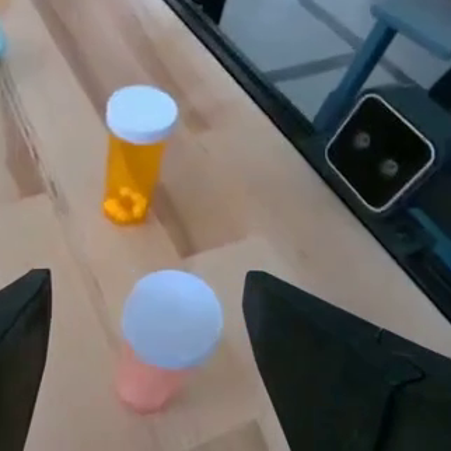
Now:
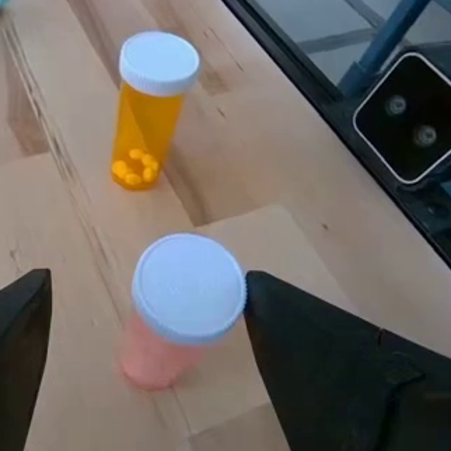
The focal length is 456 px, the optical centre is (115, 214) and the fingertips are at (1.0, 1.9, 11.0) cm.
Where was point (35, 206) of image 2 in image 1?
[33, 244]
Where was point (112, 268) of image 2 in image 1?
[106, 299]
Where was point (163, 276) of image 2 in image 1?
[152, 303]
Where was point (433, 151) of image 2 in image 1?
[396, 182]
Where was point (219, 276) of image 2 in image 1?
[202, 305]
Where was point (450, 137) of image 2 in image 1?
[410, 169]
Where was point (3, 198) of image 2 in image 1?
[3, 237]
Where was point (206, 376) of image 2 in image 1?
[194, 397]
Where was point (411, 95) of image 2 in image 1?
[373, 132]
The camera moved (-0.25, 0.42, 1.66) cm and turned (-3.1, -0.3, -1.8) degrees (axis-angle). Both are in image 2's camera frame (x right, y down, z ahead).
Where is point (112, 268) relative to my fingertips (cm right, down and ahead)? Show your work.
Same point in image 1: (106, 299)
Lens distortion: small
With the camera's turn undone = (106, 299) rotated by (3.1, 0.3, 1.8) degrees = (106, 273)
Parallax in x = 106 - 112 = -6 px, too small to triangulate
Depth ≈ 17.5 cm
Right of the camera = (x - centre x) · depth / focal length = (112 - 115) · 17.5 / 456 = -0.1 cm
Down from the camera = (y - centre y) · depth / focal length = (268 - 214) · 17.5 / 456 = 2.1 cm
From the fingertips = (right, down, depth) - fingertips = (-0.1, 2.1, 17.5) - (1.0, 1.9, 11.0) = (-1.1, 0.2, 6.5) cm
Between the fingers? no
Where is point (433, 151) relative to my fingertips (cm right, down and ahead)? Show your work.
Same point in image 1: (396, 182)
Lens distortion: small
With the camera's turn undone = (396, 182) rotated by (3.1, 0.3, 1.8) degrees = (402, 166)
Parallax in x = 402 - 433 = -31 px
Pixels from centre = 402 - 115 = 287 px
Depth = (focal length · move right - pixels from centre · move ahead) / parallax = (456 · (-0.25) - 287 · 1.66) / (-31) = (-114 - 476.42) / (-31) = -590.42 / (-31) = 19.0 cm
Right of the camera ≈ 13.5 cm
Down from the camera ≈ -2.6 cm
From the fingertips = (right, down, depth) - fingertips = (13.5, -2.6, 19.0) - (1.0, 1.9, 11.0) = (12.5, -4.5, 8.0) cm
Between the fingers? no
